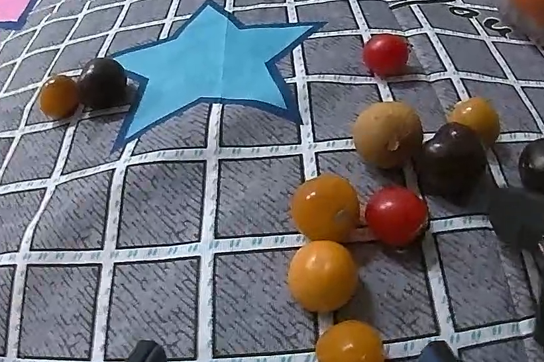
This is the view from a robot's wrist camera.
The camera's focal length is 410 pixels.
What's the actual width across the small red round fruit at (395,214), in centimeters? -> roughly 2.1cm
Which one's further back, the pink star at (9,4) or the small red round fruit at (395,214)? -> The pink star, it's more distant.
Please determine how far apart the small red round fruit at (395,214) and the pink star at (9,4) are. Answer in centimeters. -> That's roughly 43.5cm.
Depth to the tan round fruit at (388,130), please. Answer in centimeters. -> That's 14.2cm.
